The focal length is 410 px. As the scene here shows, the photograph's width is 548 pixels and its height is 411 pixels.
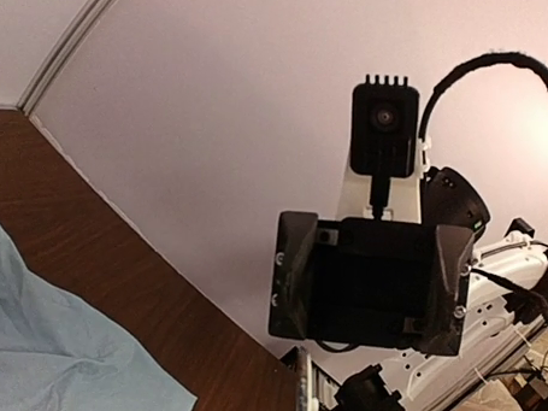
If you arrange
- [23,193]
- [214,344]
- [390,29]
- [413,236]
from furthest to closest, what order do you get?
1. [390,29]
2. [214,344]
3. [23,193]
4. [413,236]

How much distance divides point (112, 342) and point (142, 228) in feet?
1.109

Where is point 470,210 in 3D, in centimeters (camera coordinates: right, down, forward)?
(14.2, 0.2, 27.0)

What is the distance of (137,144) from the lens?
0.695m

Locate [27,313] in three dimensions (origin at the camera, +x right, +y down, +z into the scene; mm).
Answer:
(-235, 98, 326)

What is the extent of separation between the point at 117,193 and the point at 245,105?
281mm

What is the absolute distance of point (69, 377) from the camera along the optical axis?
1.036 ft

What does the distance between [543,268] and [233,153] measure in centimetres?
50.4

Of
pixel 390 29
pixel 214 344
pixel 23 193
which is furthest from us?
pixel 390 29

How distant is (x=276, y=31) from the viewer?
0.647m

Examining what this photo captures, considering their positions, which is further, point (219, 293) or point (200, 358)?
point (219, 293)

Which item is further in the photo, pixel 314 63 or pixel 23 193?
pixel 314 63

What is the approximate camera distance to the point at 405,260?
7.94 inches

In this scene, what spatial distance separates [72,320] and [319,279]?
30.4 cm

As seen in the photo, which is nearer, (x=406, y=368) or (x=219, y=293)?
(x=406, y=368)

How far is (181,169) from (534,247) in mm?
558

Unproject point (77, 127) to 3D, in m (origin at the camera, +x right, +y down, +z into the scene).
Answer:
(-0.373, -0.151, 0.702)

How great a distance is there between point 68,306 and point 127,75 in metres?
0.449

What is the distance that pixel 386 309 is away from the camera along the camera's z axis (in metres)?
0.203

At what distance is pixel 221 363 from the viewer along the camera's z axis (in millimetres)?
537

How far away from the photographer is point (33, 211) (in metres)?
0.478

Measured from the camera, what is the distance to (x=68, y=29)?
648 mm

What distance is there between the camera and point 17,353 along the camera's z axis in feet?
0.936
